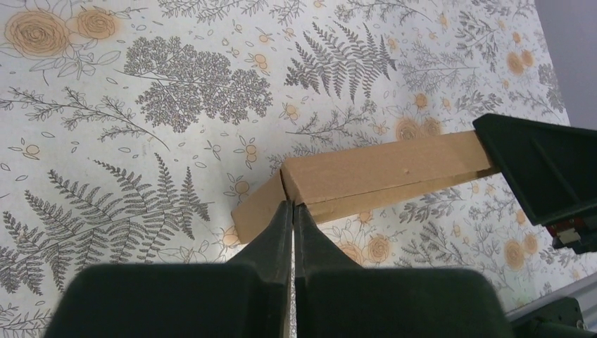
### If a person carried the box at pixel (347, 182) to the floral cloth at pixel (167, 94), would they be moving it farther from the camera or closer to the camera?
farther

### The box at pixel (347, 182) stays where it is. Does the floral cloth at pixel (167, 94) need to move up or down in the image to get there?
down

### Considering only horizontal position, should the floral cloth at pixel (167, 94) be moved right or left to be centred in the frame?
right

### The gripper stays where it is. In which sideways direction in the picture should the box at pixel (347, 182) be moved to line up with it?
left

